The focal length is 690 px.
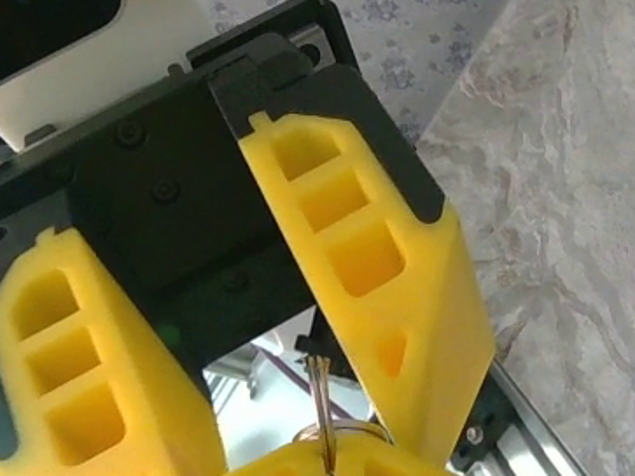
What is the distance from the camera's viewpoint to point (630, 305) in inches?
18.46

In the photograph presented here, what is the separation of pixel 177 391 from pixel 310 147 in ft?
0.164

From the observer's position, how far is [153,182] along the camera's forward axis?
0.479 ft

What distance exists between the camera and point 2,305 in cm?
11.8

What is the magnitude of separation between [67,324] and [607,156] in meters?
0.503

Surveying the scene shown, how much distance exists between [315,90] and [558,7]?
1.961ft

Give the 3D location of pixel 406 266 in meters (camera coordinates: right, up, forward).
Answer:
(0.014, -0.004, 0.105)

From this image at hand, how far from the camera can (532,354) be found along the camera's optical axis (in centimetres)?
52.8

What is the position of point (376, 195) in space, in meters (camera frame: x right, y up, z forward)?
(0.010, 0.007, 0.112)

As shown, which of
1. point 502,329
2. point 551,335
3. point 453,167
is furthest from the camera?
point 453,167

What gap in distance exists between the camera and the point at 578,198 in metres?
0.542

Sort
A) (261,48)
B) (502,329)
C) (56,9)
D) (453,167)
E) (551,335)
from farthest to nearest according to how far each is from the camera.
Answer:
1. (453,167)
2. (502,329)
3. (551,335)
4. (261,48)
5. (56,9)

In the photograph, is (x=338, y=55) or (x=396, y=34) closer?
(x=338, y=55)

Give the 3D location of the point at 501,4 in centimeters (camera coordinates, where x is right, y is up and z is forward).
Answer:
(21.9, 27.9, 80.3)

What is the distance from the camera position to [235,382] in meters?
0.959

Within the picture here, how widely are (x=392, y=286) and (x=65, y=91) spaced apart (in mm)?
91

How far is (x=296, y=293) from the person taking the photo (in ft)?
0.554

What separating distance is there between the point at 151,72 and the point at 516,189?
1.650 ft

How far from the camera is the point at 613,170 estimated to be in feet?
1.714

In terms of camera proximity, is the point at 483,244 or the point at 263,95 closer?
the point at 263,95

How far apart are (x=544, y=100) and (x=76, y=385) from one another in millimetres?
586

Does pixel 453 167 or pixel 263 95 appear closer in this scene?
pixel 263 95

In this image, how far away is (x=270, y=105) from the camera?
0.419ft
